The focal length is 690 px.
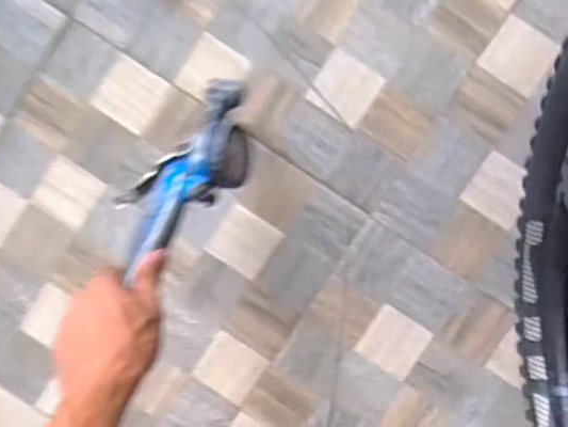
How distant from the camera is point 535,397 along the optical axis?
72.5 cm

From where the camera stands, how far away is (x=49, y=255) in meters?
0.780

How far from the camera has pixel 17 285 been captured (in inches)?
30.58

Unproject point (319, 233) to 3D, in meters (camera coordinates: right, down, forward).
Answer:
(0.039, 0.022, 0.768)

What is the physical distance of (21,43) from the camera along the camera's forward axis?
0.764m

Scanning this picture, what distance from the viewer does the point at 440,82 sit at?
75.0 centimetres

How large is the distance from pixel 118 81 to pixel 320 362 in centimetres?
38.8

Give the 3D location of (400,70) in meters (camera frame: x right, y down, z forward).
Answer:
(0.128, -0.157, 0.758)

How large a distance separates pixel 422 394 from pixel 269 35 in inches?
17.13

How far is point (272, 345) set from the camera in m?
0.783

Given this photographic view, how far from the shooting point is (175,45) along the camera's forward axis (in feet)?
2.479

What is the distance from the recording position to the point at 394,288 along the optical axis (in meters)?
0.771

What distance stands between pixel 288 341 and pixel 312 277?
0.079m

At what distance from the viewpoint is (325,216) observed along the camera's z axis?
766mm

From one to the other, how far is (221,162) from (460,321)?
13.33 inches

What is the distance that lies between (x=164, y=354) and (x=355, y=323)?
8.72 inches

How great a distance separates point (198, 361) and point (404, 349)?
0.769 feet

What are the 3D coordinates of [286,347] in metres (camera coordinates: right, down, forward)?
(0.002, 0.152, 0.781)
